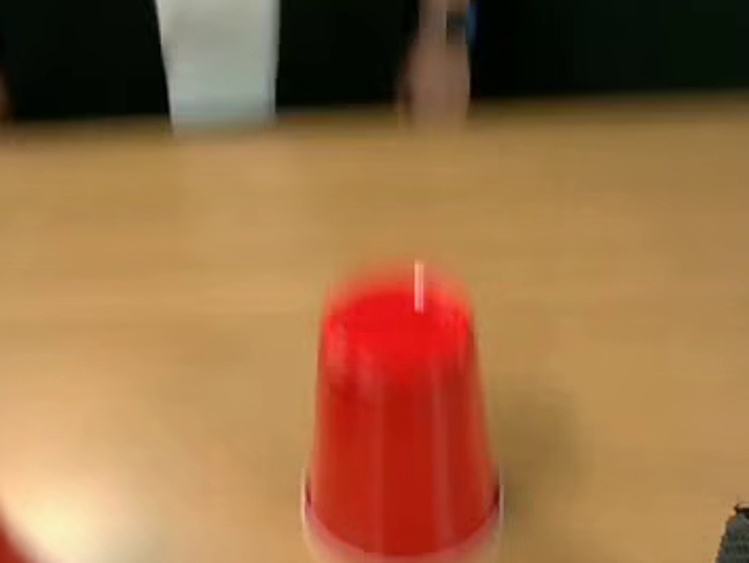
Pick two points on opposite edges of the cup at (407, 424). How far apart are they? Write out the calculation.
Actual span ≈ 7.4 cm
Edge pixels: (313, 440), (482, 412)
Span in pixels = √((482 − 313)² + (440 − 412)²) = 171 px
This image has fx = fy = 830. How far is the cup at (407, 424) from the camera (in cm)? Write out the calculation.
Distance = focal length × actual span ÷ span in pixels = 830 × 7.4 ÷ 171 = 35.9 cm
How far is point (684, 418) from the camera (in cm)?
42.0
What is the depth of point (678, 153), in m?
0.620
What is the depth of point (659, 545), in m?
0.365
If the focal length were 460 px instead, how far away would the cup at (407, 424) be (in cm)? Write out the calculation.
Distance = focal length × actual span ÷ span in pixels = 460 × 7.4 ÷ 171 = 19.9 cm
